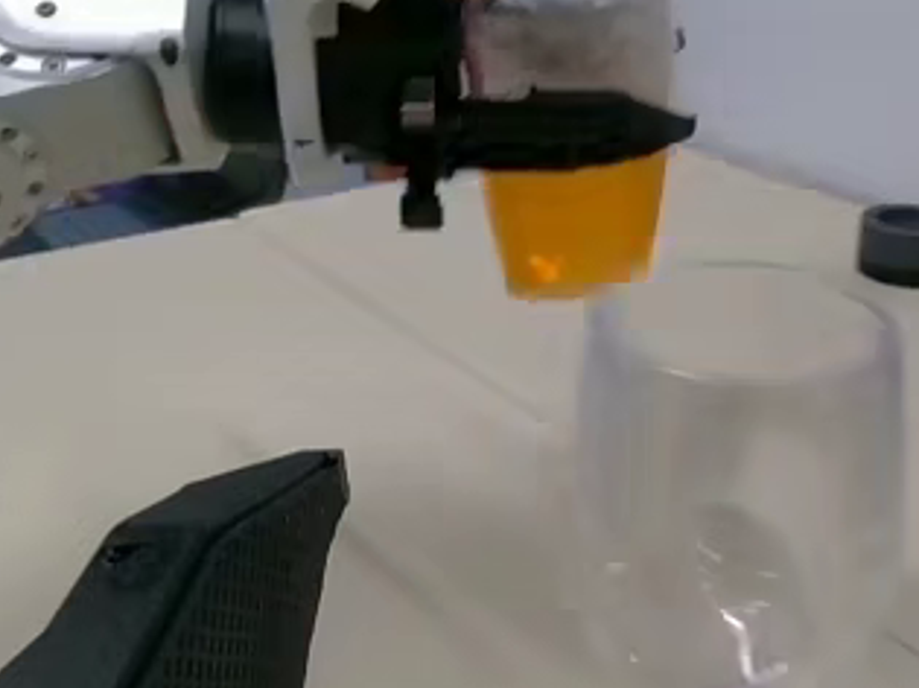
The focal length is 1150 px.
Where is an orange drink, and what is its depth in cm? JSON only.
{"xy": [576, 223], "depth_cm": 36.0}
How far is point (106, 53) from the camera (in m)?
0.307
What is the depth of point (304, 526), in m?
0.091
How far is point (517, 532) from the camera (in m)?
0.437
